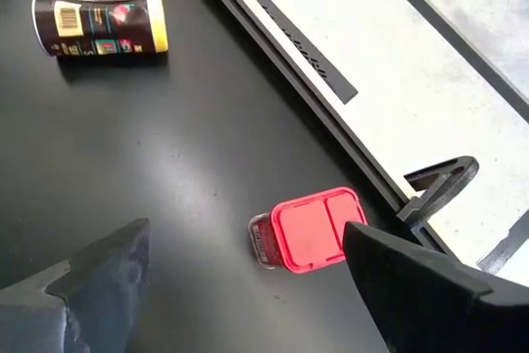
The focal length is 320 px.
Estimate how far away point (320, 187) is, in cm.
30.8
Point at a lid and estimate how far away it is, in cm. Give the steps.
Pixel: (310, 219)
Edges: (276, 241), (364, 218)
Apparent span = √((364 − 276)² + (241 − 218)²) = 91 px
Actual span ≈ 6.4 cm
Depth = focal length × actual span ÷ apparent span = 320 × 6.4 ÷ 91 = 22.5 cm
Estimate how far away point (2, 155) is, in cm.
28.2
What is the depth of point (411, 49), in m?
1.308
